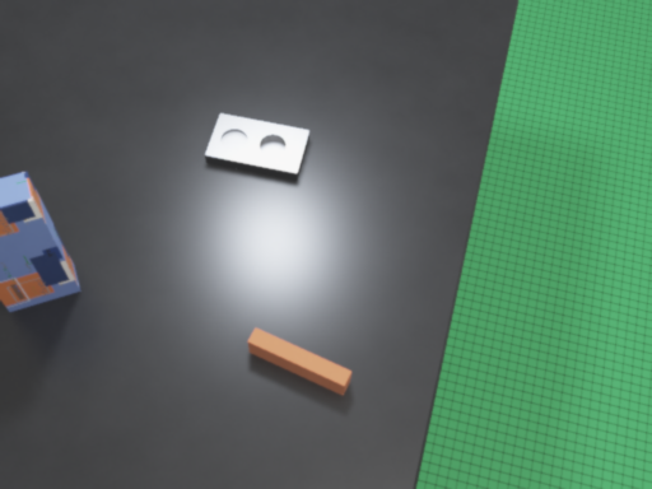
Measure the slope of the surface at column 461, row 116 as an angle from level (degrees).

0 degrees

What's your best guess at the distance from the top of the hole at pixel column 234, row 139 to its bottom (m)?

0.004m

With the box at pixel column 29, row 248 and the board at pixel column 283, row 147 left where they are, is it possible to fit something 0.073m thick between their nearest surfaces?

yes

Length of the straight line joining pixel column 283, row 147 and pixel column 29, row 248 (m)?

0.194m

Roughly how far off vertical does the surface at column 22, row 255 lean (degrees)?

0 degrees

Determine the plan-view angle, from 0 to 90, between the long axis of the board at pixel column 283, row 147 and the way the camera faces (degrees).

80 degrees

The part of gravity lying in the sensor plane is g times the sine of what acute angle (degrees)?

30 degrees

